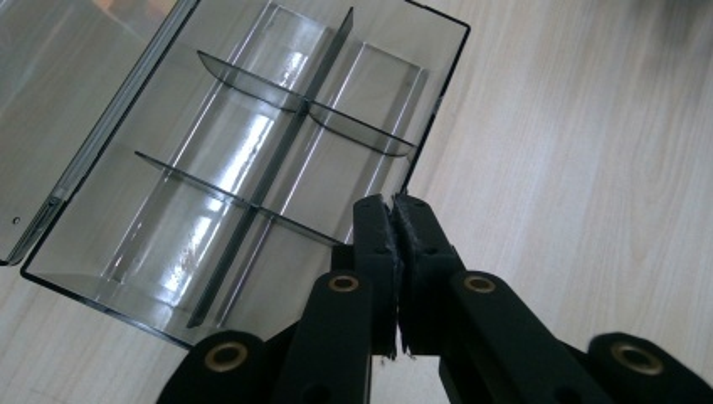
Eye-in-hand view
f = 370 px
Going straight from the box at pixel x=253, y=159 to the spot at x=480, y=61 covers 6.0 in.
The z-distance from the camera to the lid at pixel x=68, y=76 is 7.9 in.
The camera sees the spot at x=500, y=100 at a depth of 8.8 in.
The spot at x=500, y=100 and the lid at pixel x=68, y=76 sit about 9.8 in from each other.
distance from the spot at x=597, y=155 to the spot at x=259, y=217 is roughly 8.0 in
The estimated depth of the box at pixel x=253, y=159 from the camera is 7.9 in.
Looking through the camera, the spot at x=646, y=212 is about 8.5 in away.
